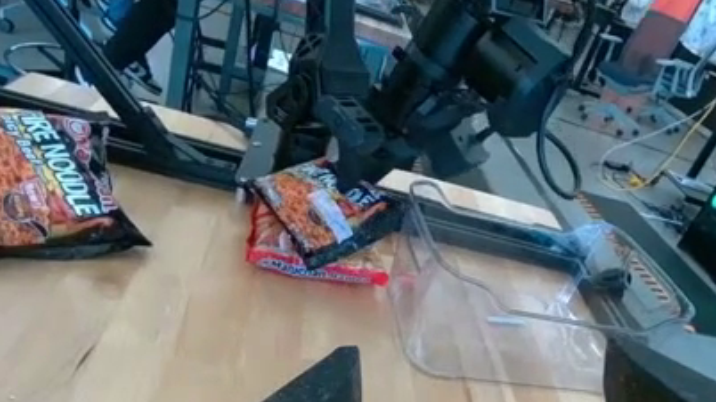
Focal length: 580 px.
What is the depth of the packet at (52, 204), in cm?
48.4
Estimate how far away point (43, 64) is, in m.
2.417
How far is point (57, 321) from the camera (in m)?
0.406
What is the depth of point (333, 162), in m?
0.573
